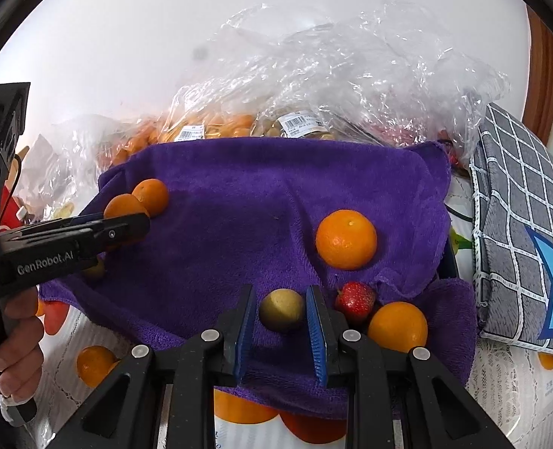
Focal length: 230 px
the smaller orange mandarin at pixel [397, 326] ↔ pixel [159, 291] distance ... 0.153 metres
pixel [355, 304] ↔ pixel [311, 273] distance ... 0.034 metres
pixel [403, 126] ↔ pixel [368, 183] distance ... 0.096 metres
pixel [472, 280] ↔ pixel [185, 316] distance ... 0.206 metres
